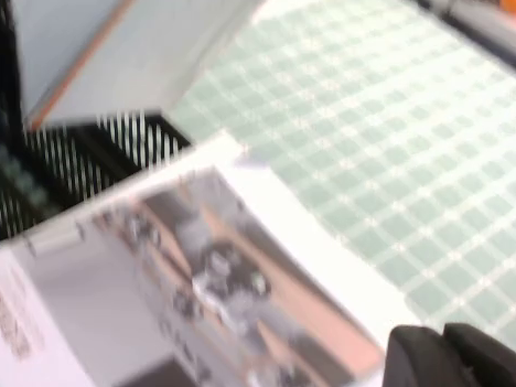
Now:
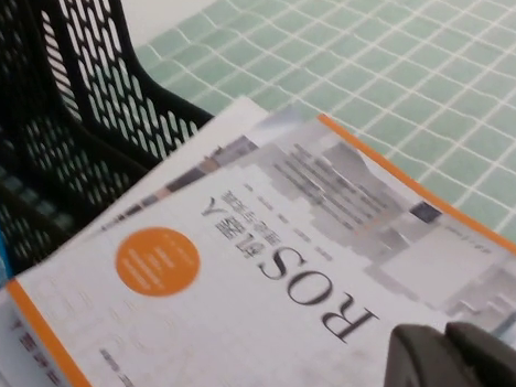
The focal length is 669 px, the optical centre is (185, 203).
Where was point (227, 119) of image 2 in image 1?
[205, 151]
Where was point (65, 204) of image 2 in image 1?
[43, 179]
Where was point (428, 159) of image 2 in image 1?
[366, 217]
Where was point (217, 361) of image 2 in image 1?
[146, 364]
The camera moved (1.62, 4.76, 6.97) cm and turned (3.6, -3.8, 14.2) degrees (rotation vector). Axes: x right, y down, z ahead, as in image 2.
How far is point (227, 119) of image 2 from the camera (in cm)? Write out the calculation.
In image 1: (205, 151)
Lens distortion: small
With the camera's turn undone = (205, 151) rotated by (-3.6, 3.8, -14.2) degrees = (241, 184)
Parallax in y = 184 − 119 = 65 px
Pixels from centre = 184 − 203 = -19 px
Depth = (focal length × move down − pixels from centre × move ahead) ÷ parallax = (669 × 4.76 − (-19) × 6.97) ÷ 65 = (3184.44 − (-132.43)) ÷ 65 = 3316.87 ÷ 65 = 51.0 cm
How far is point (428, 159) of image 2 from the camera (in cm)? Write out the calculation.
In image 1: (366, 217)
Lens distortion: small
With the camera's turn undone = (366, 217) rotated by (-3.6, 3.8, -14.2) degrees = (417, 208)
Parallax in y = 208 − 159 = 49 px
Pixels from centre = 208 − 203 = 5 px
Depth = (focal length × move down − pixels from centre × move ahead) ÷ parallax = (669 × 4.76 − 5 × 6.97) ÷ 49 = (3184.44 − 34.85) ÷ 49 = 3149.59 ÷ 49 = 64.3 cm
